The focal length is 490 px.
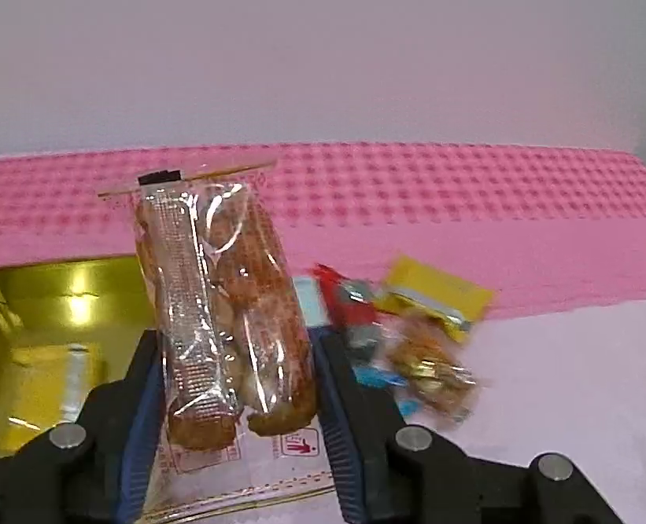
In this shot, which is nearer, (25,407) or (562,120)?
(25,407)

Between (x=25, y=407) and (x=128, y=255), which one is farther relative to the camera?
(x=128, y=255)

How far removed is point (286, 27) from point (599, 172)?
0.50 m

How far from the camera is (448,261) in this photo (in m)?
0.48

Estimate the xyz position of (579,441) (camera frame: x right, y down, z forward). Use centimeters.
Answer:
(22.1, 15.3, 34.7)

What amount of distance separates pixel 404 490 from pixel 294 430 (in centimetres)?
4.5

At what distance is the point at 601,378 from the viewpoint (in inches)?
15.42

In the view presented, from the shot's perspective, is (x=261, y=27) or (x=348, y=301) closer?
(x=348, y=301)

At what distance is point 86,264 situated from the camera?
38.3cm

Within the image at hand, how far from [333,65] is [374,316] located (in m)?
0.32

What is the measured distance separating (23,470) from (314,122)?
58.6 centimetres

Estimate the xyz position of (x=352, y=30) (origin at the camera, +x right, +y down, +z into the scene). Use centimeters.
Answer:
(4.3, -26.9, 52.3)

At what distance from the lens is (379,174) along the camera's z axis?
583 millimetres

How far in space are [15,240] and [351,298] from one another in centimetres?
37.0

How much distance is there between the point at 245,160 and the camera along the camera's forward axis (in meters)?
0.58

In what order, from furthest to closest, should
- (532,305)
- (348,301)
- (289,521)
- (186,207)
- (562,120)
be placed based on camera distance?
1. (562,120)
2. (532,305)
3. (348,301)
4. (289,521)
5. (186,207)

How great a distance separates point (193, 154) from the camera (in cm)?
58.9

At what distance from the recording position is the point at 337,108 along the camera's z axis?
59.4 cm

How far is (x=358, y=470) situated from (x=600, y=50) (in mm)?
711

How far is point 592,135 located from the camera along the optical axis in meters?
0.66

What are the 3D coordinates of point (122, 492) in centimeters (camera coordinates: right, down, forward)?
(-3.0, 3.8, 6.6)

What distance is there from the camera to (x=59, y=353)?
348 mm

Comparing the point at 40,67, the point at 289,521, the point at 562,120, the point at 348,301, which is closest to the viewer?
the point at 289,521
